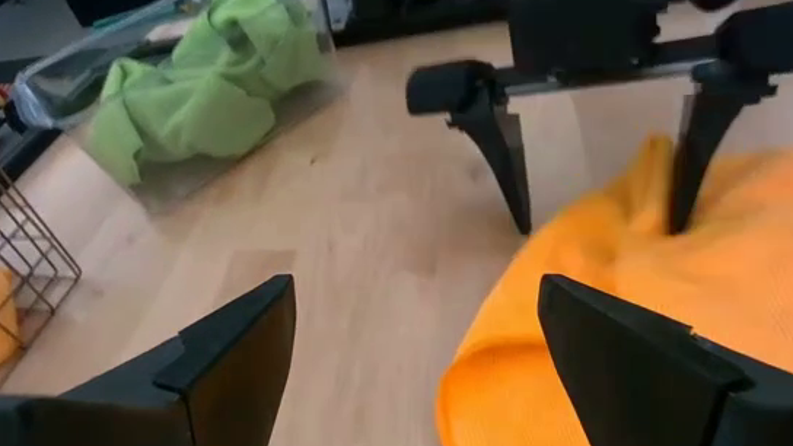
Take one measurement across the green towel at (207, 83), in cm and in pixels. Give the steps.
Real size: about 20.4 cm
Endpoints: (107, 171), (300, 4)
Size in the image = sqrt((300 - 107)^2 + (171 - 4)^2) = 255 px
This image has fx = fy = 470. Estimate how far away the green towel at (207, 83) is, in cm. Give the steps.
Distance = focal length * real size / size in the image = 470 * 20.4 / 255 = 37.6 cm
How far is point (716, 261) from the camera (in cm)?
20.9
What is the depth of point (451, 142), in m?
0.359
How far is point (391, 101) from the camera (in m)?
0.420
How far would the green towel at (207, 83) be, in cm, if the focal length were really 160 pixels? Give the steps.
Distance = focal length * real size / size in the image = 160 * 20.4 / 255 = 12.8 cm
